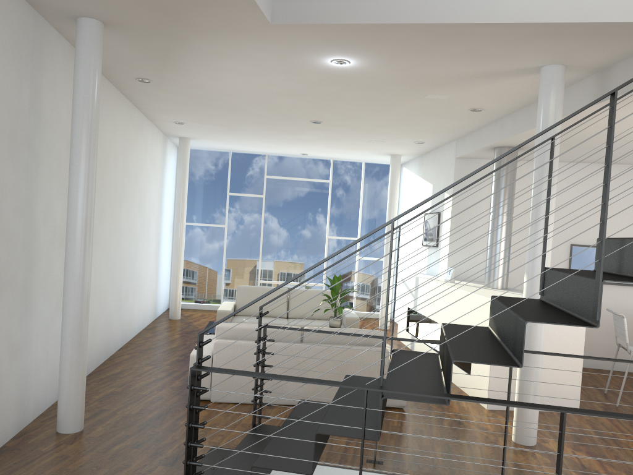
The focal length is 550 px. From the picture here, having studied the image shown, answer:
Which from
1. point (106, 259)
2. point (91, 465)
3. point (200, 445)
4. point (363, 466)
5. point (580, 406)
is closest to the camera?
point (200, 445)

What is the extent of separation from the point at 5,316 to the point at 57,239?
0.81 m

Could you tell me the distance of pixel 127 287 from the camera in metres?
5.59

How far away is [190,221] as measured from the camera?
828cm

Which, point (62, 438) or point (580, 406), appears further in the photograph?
point (580, 406)

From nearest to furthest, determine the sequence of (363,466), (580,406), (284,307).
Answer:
(363,466)
(580,406)
(284,307)

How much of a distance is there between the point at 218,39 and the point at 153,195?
3590 mm

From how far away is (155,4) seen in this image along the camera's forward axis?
287 centimetres

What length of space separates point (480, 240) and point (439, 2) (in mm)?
3624

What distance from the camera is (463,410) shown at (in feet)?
13.5

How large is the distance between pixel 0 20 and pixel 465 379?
13.4 feet

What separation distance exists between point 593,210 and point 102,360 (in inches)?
203

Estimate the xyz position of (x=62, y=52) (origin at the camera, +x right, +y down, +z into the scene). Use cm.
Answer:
(-162, -126, 348)

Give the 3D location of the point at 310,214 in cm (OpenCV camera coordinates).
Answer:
(-10, -58, 846)

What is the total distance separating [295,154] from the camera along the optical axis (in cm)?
815

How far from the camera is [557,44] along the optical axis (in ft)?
10.1

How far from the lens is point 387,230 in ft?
24.7

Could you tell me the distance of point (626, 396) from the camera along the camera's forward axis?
4.83 m

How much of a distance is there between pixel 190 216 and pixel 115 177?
3.37 m

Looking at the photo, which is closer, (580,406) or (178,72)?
(178,72)

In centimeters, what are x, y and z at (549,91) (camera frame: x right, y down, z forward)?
(145, -100, 342)

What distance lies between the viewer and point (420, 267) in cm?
719

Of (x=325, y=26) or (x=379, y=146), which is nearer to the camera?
(x=325, y=26)
